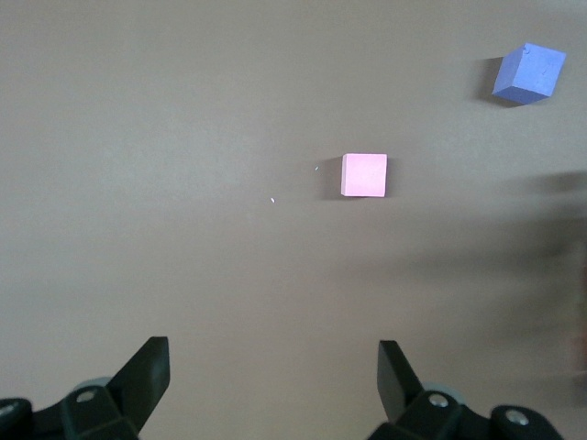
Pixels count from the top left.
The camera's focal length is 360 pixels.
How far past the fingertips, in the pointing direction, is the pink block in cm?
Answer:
37
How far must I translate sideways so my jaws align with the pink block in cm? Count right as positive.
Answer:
11
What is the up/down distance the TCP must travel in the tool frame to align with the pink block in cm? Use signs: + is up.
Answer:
11
